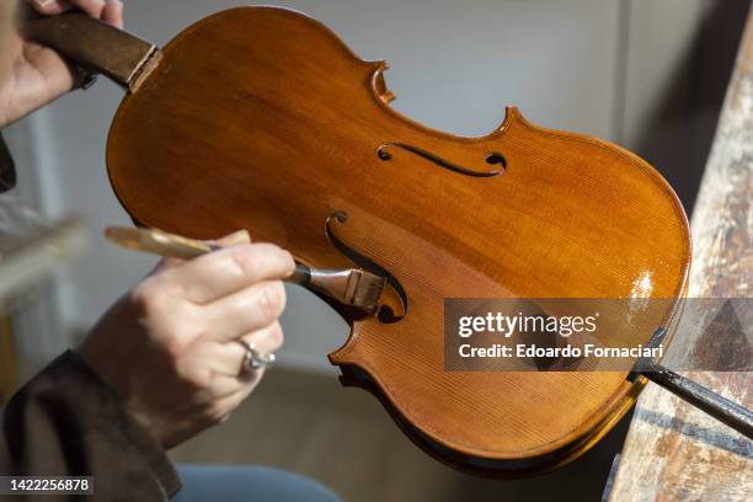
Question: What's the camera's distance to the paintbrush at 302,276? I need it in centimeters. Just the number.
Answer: 69.1

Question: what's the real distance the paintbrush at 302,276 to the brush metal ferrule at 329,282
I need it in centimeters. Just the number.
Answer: 2.9

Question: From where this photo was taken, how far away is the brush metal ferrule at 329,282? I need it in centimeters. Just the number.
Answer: 71.7

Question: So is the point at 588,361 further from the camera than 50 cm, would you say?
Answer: yes

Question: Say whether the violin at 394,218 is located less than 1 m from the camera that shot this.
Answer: yes

